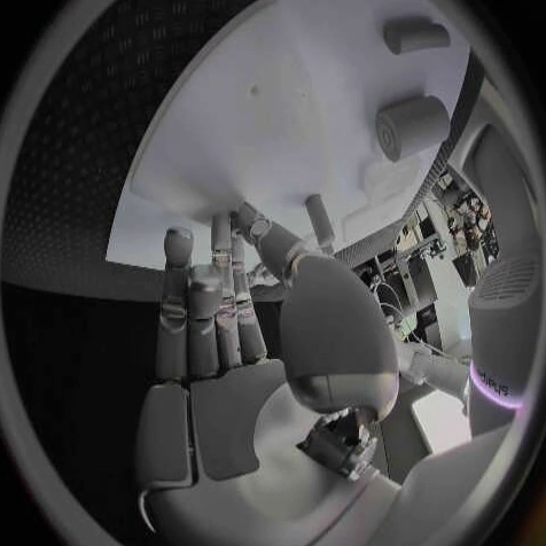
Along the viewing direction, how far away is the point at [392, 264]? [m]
Around 1.099m
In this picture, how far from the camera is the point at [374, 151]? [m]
Around 0.113m
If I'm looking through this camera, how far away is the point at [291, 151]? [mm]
Around 100mm
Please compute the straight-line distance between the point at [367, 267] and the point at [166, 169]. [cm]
Around 167.3cm
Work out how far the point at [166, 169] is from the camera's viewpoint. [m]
Around 0.069m
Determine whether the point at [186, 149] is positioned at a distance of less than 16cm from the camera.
Yes
